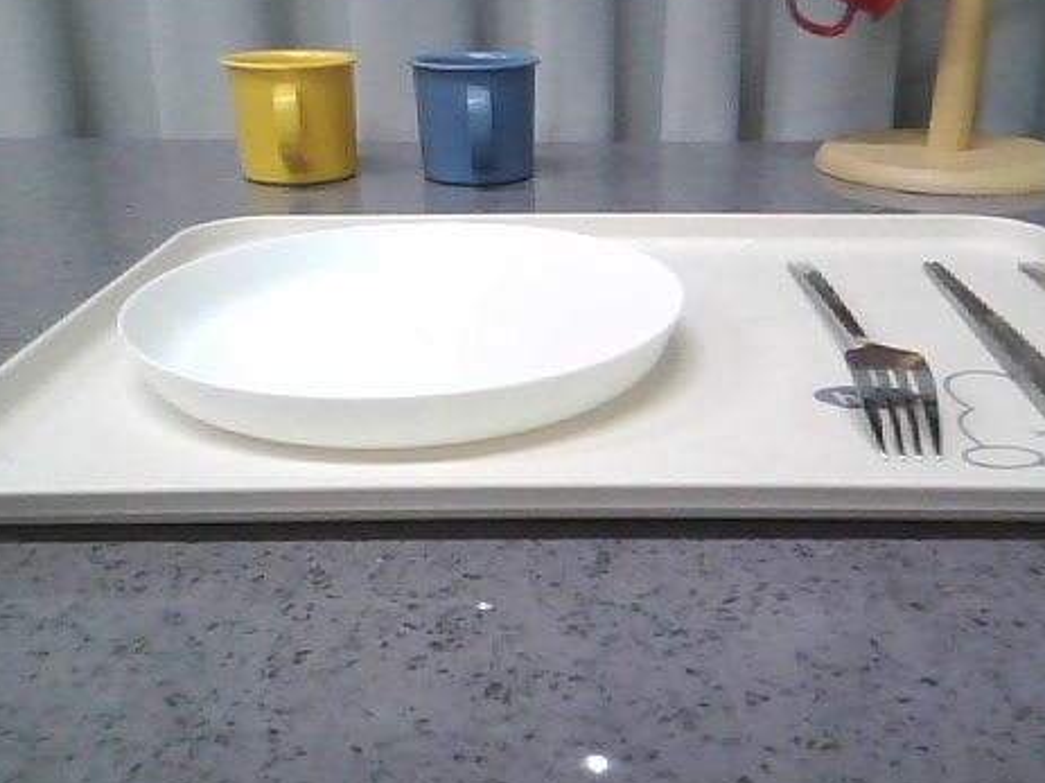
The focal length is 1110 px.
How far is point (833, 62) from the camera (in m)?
0.755
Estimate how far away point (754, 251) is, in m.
0.502
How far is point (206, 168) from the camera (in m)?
0.781
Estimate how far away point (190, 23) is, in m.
0.743
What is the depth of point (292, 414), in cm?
29.3
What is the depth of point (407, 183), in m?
0.781
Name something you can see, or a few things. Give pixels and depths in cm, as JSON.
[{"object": "white round plate", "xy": [238, 321], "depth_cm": 40.8}, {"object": "blue mug", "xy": [477, 104], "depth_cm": 60.5}, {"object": "wooden mug tree stand", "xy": [949, 161], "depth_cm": 66.2}, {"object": "yellow mug", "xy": [294, 107], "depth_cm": 60.6}]
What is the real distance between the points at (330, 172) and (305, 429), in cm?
38.0
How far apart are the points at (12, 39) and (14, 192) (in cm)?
10.4
